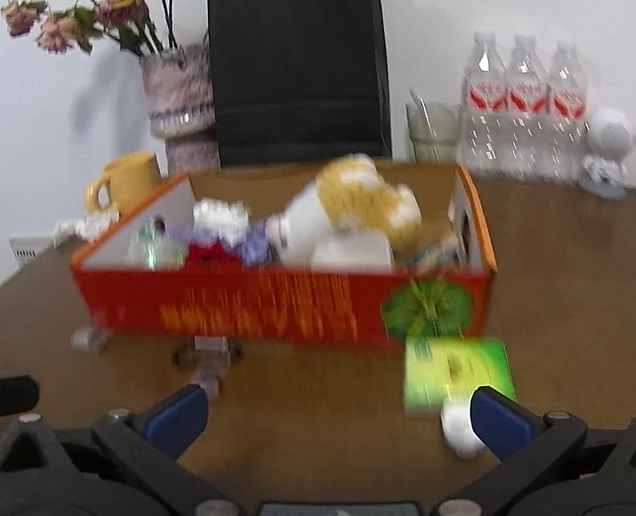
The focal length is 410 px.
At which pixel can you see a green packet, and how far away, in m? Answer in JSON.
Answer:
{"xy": [457, 372], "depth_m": 0.232}

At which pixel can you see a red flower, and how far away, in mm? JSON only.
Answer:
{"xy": [206, 255], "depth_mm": 344}

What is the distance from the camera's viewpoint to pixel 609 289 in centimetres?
31.7

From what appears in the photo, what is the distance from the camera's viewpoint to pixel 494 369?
0.752 feet

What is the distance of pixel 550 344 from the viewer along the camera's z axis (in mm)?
269

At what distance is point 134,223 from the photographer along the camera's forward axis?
400mm

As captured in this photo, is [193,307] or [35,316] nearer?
[193,307]

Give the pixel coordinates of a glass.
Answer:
(432, 133)

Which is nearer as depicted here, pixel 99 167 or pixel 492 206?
pixel 492 206

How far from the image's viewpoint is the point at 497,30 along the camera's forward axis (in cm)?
52.3

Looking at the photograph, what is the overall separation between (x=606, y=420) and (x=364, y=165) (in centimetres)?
27.2

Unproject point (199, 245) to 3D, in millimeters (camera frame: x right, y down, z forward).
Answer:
(-104, -12, 355)

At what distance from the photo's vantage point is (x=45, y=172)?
93.4 centimetres

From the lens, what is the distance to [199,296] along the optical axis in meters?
0.289

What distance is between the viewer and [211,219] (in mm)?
400

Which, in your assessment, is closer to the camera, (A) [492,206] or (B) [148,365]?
(B) [148,365]

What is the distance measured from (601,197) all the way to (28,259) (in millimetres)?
1524

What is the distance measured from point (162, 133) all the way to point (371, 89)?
13.72 inches

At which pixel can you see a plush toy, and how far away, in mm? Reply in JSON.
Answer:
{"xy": [362, 208], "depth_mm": 341}

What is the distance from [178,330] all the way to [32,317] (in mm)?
222

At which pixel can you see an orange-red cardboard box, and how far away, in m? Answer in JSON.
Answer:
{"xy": [284, 308], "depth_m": 0.278}

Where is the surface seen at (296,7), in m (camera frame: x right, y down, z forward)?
(-0.034, -0.351, 0.502)
